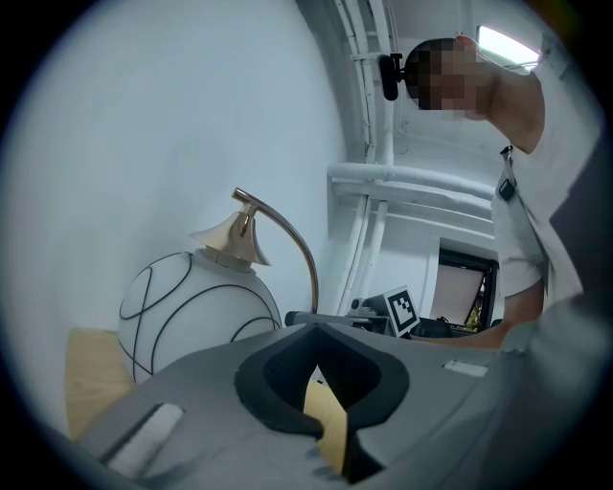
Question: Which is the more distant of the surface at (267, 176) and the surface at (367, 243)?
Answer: surface at (367, 243)

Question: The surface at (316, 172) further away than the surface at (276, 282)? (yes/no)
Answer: yes

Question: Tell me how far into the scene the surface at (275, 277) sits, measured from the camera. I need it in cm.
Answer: 84.5

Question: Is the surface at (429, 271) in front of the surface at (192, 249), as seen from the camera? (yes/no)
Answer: no

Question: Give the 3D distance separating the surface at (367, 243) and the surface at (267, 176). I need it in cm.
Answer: 100.1

